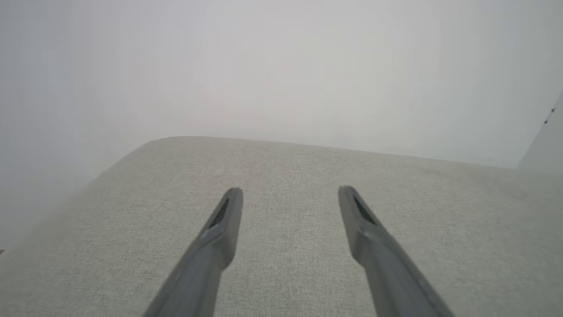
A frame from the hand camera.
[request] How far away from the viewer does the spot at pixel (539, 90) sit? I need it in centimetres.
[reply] 59.8 cm.
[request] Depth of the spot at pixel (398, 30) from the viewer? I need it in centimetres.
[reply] 53.7 cm.
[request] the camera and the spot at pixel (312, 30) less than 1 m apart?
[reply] Yes.
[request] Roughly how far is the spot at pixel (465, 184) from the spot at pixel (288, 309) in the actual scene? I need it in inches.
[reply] 14.5 in.
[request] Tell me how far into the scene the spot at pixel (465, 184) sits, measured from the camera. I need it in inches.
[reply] 15.6 in.
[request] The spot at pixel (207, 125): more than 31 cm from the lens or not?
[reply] Yes.
